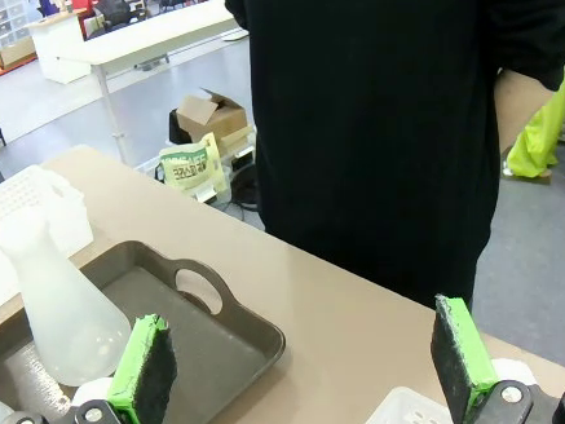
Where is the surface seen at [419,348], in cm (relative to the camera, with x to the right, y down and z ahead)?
(12.7, 12.7, 41.1)

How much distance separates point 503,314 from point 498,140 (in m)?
1.149

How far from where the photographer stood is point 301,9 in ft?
1.389

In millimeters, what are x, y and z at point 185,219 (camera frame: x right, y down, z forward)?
(-136, 10, 648)

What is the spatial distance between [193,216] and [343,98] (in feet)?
0.977

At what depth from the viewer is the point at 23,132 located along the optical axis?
12.363 feet

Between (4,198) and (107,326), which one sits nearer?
(107,326)

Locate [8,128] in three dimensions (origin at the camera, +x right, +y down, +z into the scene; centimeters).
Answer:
(-265.6, -80.0, 395.4)

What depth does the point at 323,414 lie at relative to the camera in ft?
1.219

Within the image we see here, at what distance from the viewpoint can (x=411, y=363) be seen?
1.305 ft

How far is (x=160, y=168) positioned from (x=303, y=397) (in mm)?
1963

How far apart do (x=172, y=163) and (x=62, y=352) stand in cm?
172.8

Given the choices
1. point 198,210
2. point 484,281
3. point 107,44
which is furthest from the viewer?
point 107,44

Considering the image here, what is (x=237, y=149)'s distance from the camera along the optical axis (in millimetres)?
2350

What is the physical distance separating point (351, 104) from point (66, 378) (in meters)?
0.385

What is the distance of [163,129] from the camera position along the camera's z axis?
3230 millimetres

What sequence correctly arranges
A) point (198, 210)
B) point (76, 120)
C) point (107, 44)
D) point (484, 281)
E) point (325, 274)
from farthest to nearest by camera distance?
point (76, 120) > point (107, 44) > point (484, 281) > point (198, 210) > point (325, 274)

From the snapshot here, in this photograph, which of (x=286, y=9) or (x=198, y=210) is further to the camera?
(x=198, y=210)

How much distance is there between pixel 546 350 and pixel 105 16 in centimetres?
542.3

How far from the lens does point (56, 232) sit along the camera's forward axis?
1.878 feet

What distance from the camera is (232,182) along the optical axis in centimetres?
234.3

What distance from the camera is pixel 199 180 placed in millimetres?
2147
